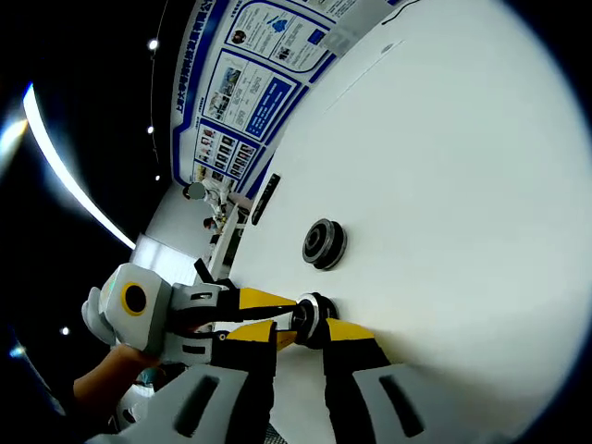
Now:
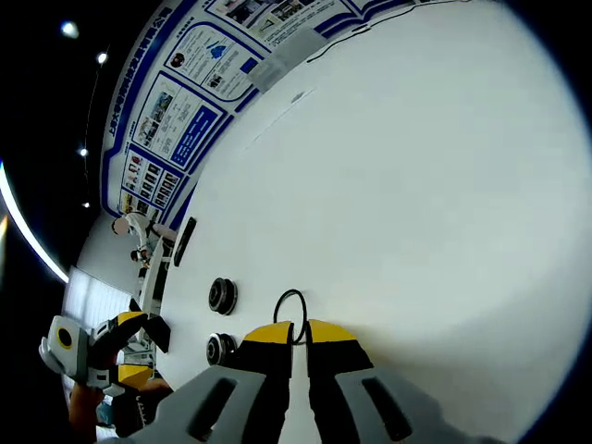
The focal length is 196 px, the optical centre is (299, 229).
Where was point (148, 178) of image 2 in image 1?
[222, 149]
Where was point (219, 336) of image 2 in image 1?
[316, 297]
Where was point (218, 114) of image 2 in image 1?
[292, 85]
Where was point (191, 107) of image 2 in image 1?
[262, 80]
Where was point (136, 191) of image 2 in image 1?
[210, 163]
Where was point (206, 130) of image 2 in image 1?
[281, 102]
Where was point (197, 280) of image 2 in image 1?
[282, 234]
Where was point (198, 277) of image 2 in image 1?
[283, 230]
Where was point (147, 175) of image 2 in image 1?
[221, 147]
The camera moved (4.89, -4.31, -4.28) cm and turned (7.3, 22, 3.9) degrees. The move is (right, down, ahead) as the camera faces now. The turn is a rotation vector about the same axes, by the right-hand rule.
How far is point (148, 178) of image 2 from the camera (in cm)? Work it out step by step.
Same point in image 1: (222, 149)
Lens distortion: too large to triangulate
Depth ≈ 235.2 cm
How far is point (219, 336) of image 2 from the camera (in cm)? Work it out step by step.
Same point in image 1: (316, 297)
Lens distortion: too large to triangulate
Depth ≈ 17.3 cm
